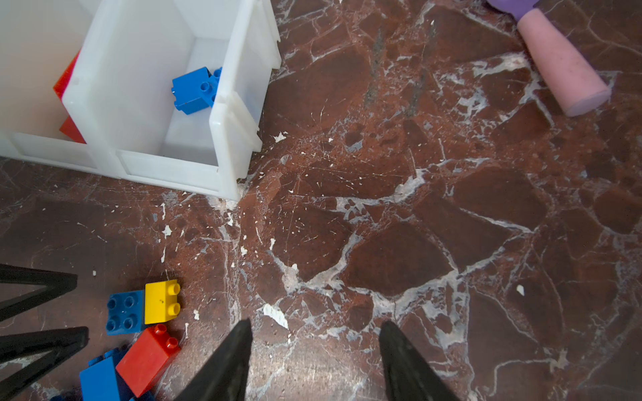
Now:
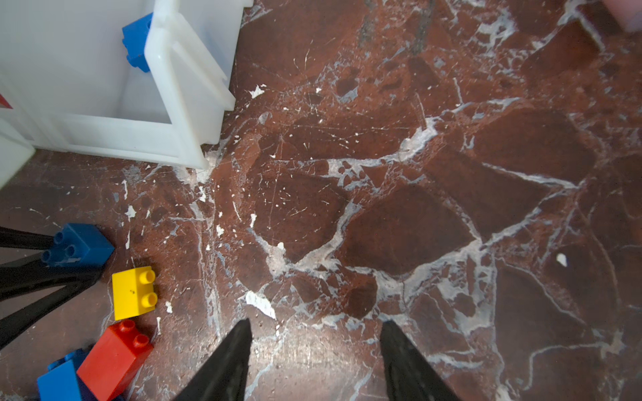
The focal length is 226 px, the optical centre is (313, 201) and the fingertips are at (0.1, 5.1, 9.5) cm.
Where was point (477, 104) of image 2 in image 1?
[457, 160]
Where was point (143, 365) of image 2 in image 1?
[171, 364]
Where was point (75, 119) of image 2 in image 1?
[135, 156]
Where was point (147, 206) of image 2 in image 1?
[182, 227]
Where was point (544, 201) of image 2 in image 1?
[507, 241]
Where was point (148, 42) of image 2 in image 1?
[212, 113]
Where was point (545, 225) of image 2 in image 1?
[508, 261]
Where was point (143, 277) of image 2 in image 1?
[171, 289]
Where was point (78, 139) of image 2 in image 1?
[134, 171]
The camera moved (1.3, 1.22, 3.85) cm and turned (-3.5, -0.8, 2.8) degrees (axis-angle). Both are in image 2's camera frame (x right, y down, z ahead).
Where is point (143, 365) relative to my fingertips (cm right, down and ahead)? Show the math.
Same point in image 1: (171, 364)
Lens distortion: small
With the camera's turn undone = (171, 364) rotated by (3.5, 0.8, -2.8) degrees = (188, 349)
Disparity in x = 188 − 143 = 45 px
Pixels from centre = 188 − 313 = -125 px
Depth = (focal length × move right − pixels from centre × move ahead) / disparity = (226 × 1.3 − (-125) × 3.85) / 45 = (293.8 − (-481.25)) / 45 = 775.05 / 45 = 17.2 cm
Right of the camera ≈ -13.0 cm
Down from the camera ≈ 11.7 cm
Offset = (right, down, depth) − fingertips = (-13.0, 11.7, 17.2) − (0.1, 5.1, 9.5) = (-13.1, 6.6, 7.7) cm
If I closed now, would that point be between the fingertips? no
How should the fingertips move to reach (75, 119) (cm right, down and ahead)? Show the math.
Same point in image 1: (135, 156)
Lens distortion: small
With the camera's turn undone = (135, 156) rotated by (3.5, 0.8, -2.8) degrees = (135, 151)
Disparity in x = 135 − 75 = 60 px
Pixels from centre = 135 − 313 = -178 px
Depth = (focal length × move right − pixels from centre × move ahead) / disparity = (226 × 1.3 − (-178) × 3.85) / 60 = (293.8 − (-685.3)) / 60 = 979.1 / 60 = 16.3 cm
Right of the camera ≈ -17.3 cm
Down from the camera ≈ -5.6 cm
Offset = (right, down, depth) − fingertips = (-17.3, -5.6, 16.3) − (0.1, 5.1, 9.5) = (-17.4, -10.7, 6.8) cm
If I closed now, would that point be between the fingertips? no
